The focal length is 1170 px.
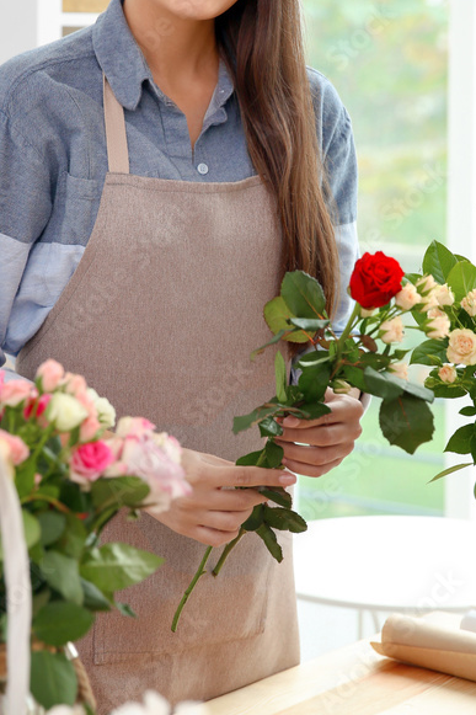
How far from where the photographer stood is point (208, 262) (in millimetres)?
1421

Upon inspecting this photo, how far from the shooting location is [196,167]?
1467 millimetres

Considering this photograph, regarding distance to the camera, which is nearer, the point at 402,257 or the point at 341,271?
the point at 341,271

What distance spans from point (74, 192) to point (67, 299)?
125mm

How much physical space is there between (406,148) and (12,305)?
246 centimetres

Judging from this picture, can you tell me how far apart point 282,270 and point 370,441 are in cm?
241

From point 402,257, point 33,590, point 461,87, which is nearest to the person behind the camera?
point 33,590

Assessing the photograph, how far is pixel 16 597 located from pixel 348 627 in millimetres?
3001

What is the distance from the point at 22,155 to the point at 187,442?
0.40 metres

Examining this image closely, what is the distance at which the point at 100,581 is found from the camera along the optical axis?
73cm

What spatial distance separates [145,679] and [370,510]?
2.40 metres

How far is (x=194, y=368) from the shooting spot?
1.43 m

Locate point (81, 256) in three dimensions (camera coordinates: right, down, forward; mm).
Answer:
(-182, -118, 1361)

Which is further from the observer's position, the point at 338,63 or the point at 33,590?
the point at 338,63

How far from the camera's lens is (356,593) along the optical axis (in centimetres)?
186

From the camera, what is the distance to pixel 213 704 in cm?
129

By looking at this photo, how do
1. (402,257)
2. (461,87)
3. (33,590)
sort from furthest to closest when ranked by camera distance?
(402,257), (461,87), (33,590)

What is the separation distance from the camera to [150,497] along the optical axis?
2.50ft

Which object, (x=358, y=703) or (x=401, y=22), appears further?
(x=401, y=22)

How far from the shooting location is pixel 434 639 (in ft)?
4.35

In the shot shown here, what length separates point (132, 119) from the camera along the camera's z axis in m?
1.43

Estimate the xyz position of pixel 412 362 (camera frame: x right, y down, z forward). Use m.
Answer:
(0.16, 0.00, 1.07)

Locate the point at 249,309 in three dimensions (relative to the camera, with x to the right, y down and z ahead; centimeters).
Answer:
(1, -6, 146)
